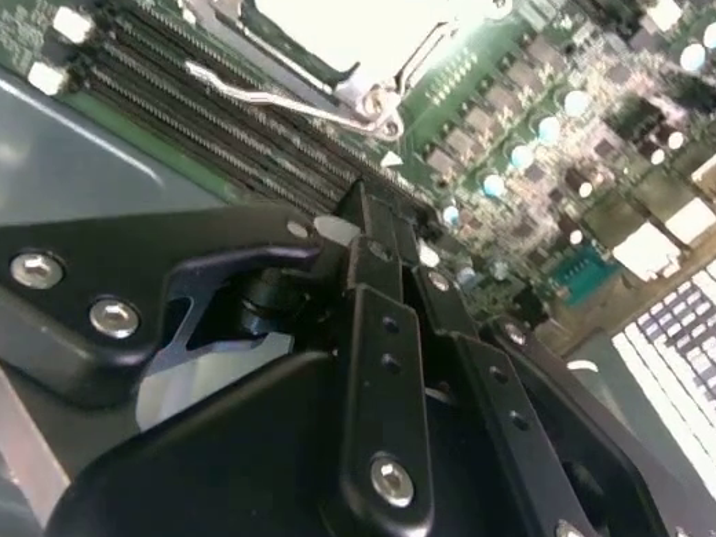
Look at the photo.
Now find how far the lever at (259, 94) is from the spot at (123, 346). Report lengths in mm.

144 millimeters

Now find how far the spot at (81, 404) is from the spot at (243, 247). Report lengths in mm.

39 millimeters

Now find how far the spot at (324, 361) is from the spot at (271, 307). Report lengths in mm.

24 millimeters

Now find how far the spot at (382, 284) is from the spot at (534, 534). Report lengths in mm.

56 millimeters

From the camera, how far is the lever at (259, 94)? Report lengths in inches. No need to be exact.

8 inches

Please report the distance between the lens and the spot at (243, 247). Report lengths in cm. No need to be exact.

10 centimeters

